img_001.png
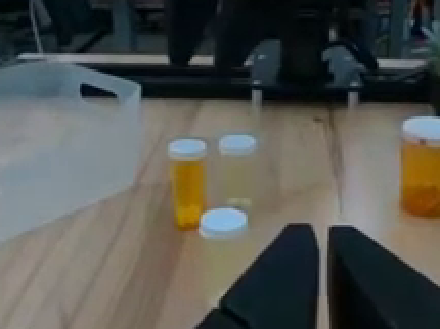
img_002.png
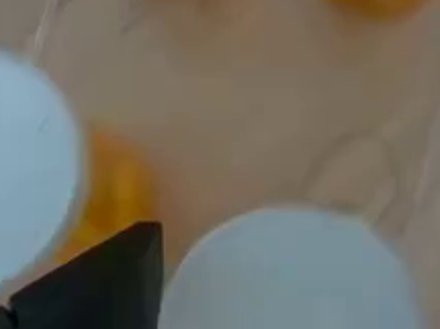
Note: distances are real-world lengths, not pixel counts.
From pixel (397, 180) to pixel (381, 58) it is 3.5cm.
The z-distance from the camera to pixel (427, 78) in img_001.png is 72.7cm.
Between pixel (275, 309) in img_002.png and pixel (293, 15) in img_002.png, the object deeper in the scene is pixel (293, 15) in img_002.png.
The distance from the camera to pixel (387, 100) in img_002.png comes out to 18.1cm.
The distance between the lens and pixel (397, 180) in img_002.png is 17.8cm.
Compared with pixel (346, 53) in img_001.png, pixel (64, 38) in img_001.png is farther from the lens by 212.9cm.
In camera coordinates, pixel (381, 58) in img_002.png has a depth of 18.3cm.
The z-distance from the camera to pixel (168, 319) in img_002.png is 11.4cm.
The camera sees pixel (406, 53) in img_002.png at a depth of 18.2cm.
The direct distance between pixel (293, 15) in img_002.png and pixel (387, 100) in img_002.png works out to 3.6cm.
